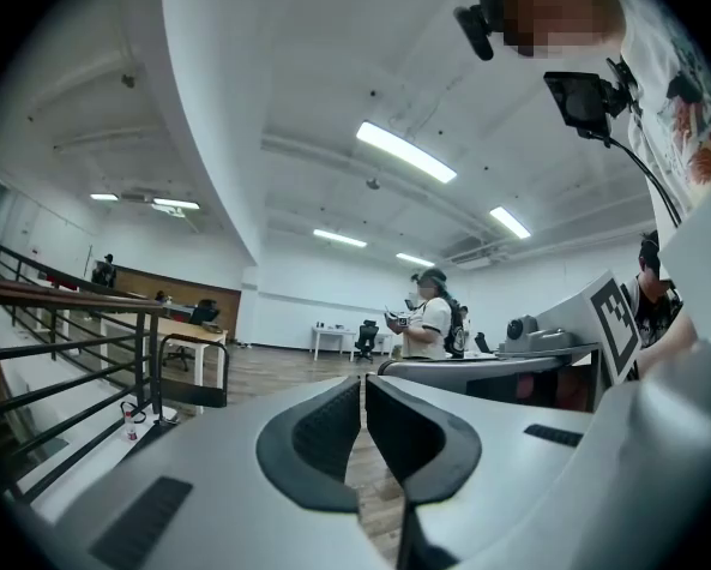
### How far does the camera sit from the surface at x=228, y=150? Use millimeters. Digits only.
1292

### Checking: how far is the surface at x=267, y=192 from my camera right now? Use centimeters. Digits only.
324.3

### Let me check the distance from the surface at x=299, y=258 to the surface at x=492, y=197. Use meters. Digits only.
4.601

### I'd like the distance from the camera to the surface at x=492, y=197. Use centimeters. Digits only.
265.6

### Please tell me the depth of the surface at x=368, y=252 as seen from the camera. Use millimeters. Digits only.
5257

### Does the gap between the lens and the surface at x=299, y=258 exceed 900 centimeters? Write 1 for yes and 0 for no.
0

